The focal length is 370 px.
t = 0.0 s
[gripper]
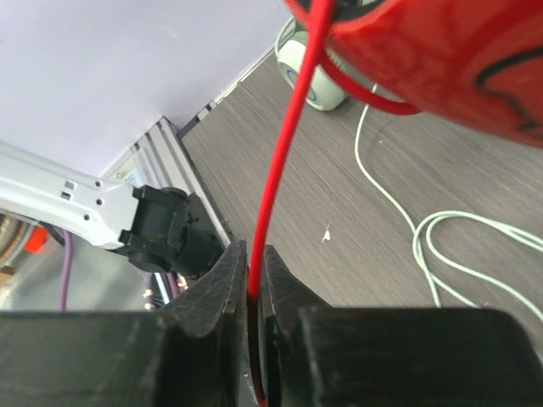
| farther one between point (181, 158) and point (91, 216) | Point (181, 158). |
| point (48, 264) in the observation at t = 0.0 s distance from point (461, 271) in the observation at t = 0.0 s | 69.8 centimetres. |
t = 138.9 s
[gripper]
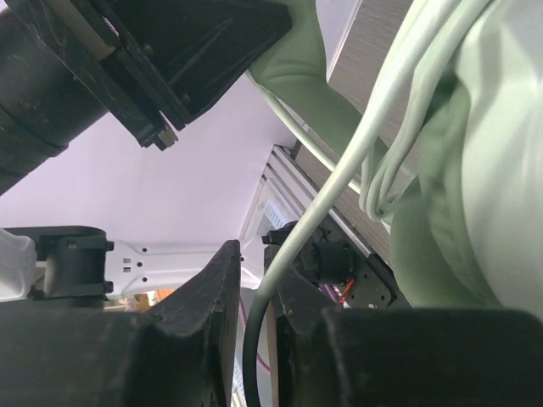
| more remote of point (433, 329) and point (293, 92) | Point (293, 92). |
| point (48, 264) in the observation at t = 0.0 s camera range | 68.6 centimetres. |
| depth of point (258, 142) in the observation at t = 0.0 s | 53.6 centimetres. |
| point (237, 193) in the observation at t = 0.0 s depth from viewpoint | 51.7 centimetres. |
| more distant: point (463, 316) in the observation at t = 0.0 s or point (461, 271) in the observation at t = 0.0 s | Point (461, 271) in the observation at t = 0.0 s. |
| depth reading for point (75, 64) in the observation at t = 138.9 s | 14.3 centimetres. |
